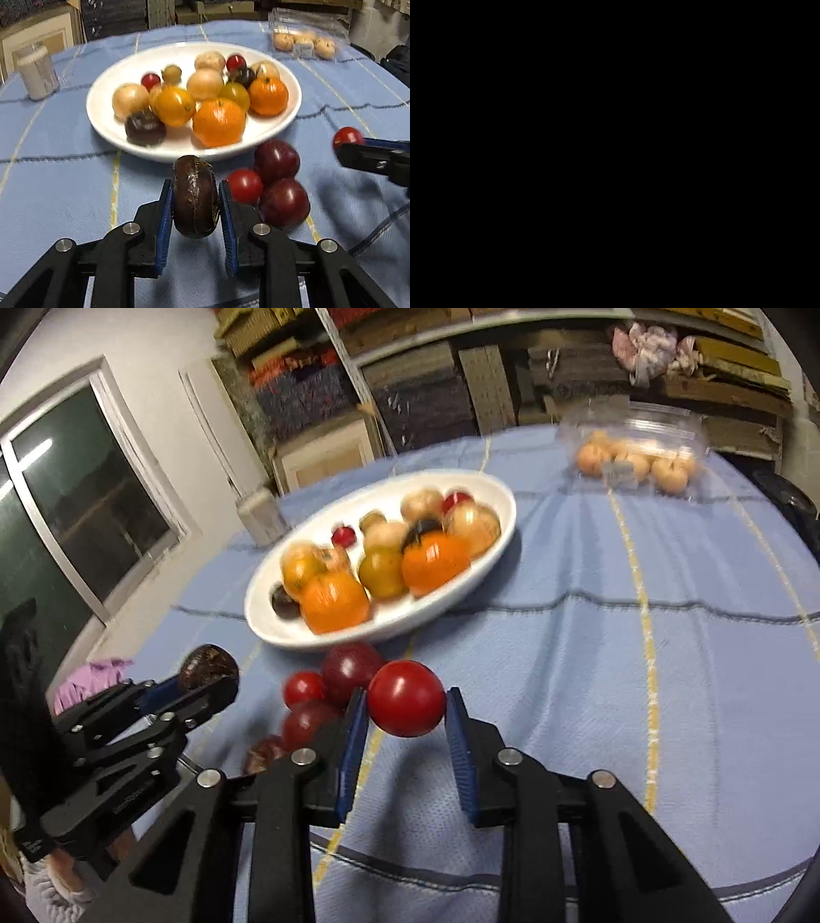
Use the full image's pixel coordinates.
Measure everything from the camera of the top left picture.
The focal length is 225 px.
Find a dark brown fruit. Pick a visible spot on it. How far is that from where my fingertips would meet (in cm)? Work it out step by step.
Where the fingertips would meet: at (197, 187), depth ≈ 13.1 cm
Dark brown fruit: at (195, 198), depth ≈ 9.9 cm
Ahead = object depth - fingertip depth = 9.9 - 13.1 = -3.2 cm
Right of the fingertips ≈ -0.1 cm
Down from the fingertips ≈ -0.3 cm
Straight-line distance = √(ahead² + right² + down²) = √((-3.2)² + (-0.1)² + (-0.3)²) = 3.2 cm
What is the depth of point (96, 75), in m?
0.372
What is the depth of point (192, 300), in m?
0.119
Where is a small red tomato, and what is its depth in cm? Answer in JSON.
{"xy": [243, 185], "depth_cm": 15.7}
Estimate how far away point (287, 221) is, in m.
0.135
